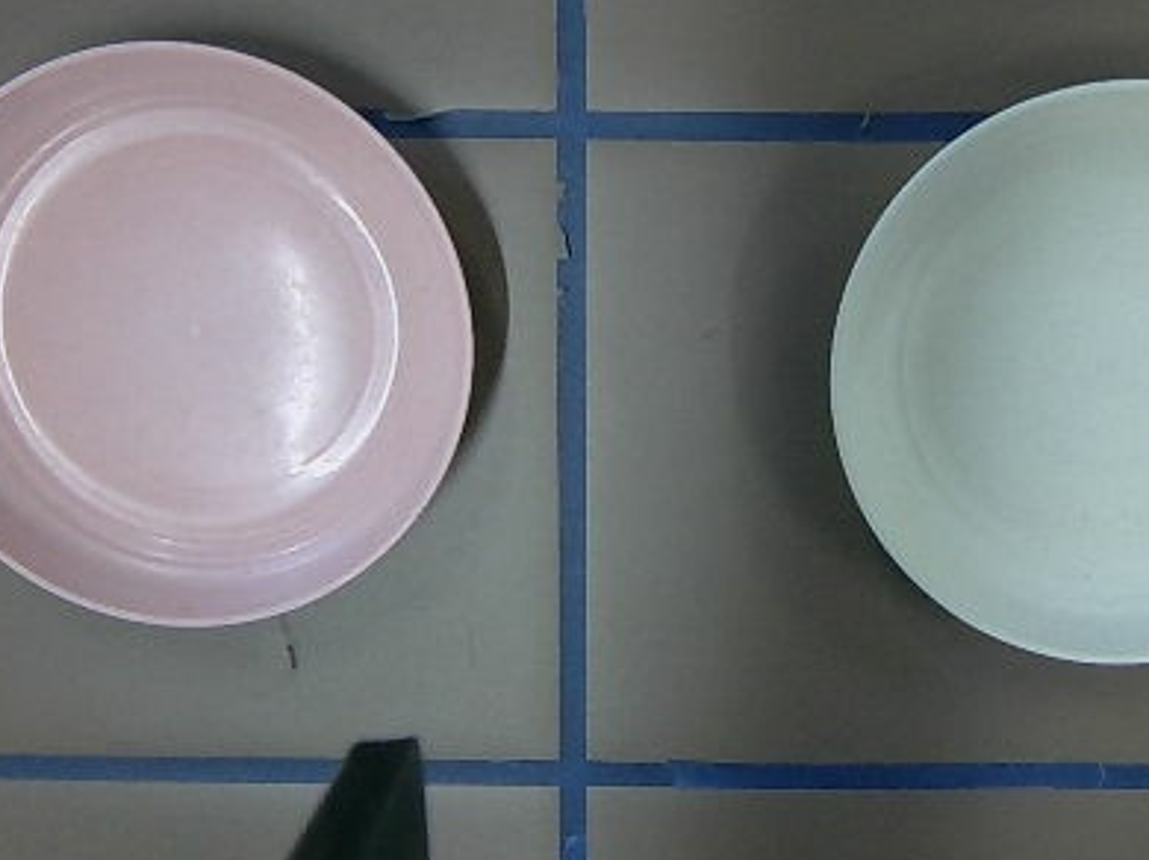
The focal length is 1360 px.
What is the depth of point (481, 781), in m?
0.514
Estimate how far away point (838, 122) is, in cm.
47.8
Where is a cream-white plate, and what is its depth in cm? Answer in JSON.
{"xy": [1126, 372], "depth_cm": 48.4}
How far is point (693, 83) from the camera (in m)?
0.476
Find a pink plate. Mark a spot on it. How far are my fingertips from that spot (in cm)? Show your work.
Where the fingertips would meet: pixel (832, 761), depth ≈ 16.0 cm
Pink plate: pixel (178, 325), depth ≈ 48.9 cm
Ahead = object depth - fingertip depth = 48.9 - 16.0 = 32.9 cm
Right of the fingertips ≈ -21.0 cm
Down from the fingertips ≈ -3.7 cm
Straight-line distance = √(ahead² + right² + down²) = √(32.9² + (-21.0)² + (-3.7)²) = 39.2 cm
